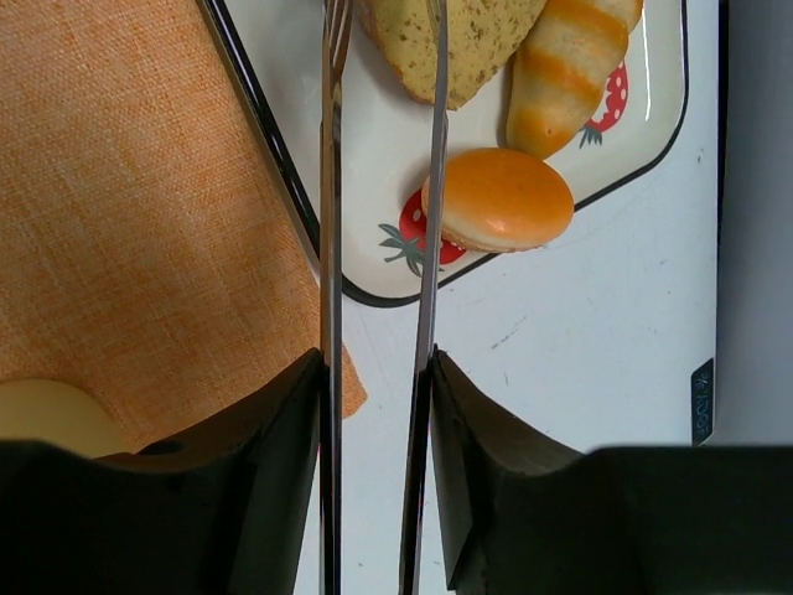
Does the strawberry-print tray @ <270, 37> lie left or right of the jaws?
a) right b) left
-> b
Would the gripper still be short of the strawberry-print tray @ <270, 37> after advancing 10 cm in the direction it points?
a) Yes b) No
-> a
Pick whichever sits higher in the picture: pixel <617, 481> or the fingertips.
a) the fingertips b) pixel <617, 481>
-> a
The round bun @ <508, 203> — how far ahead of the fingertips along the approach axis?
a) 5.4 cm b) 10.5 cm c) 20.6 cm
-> b
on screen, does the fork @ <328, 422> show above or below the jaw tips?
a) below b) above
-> a
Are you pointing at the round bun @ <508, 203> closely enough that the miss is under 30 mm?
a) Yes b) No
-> b
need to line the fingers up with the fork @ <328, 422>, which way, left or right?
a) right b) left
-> b
